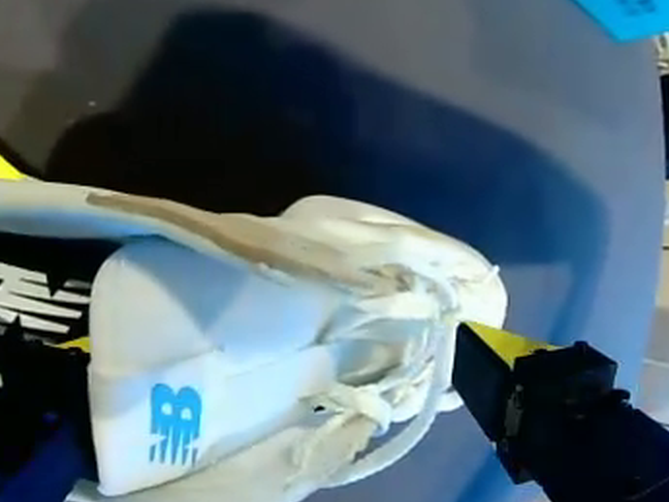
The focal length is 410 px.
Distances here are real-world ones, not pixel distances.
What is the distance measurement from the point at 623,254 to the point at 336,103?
49.8 centimetres

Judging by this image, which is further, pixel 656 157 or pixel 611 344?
pixel 656 157

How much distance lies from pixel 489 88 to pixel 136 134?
9.39 inches

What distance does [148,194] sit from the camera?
16.0cm

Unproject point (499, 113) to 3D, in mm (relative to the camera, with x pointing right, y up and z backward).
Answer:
(125, 98, -274)

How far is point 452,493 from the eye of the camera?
32.2 centimetres

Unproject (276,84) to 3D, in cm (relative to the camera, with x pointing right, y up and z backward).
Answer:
(-2.8, 7.9, -18.2)

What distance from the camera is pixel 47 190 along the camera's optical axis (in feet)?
0.243

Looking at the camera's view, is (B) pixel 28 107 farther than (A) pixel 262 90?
No

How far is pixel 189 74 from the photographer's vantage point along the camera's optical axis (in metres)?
0.159

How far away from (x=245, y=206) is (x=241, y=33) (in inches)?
3.24

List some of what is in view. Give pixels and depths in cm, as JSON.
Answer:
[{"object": "tongue", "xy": [177, 411], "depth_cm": 8.2}]

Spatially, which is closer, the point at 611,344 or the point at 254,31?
the point at 254,31

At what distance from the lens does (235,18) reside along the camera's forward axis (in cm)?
16.5

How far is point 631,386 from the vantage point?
64.2cm

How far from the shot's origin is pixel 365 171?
0.217 m

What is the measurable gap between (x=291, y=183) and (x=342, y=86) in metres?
0.059

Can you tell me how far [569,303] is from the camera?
380 mm
